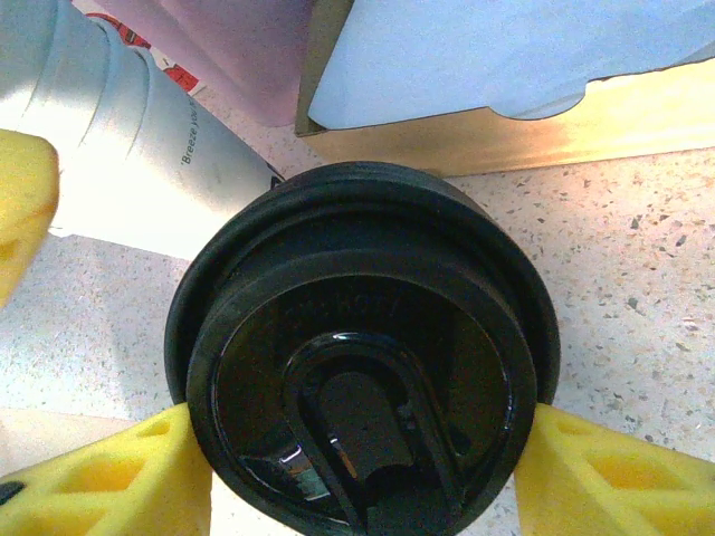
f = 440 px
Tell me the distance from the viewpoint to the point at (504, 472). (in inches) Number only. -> 3.5
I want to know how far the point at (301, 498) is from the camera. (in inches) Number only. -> 3.8
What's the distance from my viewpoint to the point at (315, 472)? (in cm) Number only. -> 9.3
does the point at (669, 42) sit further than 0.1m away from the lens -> yes
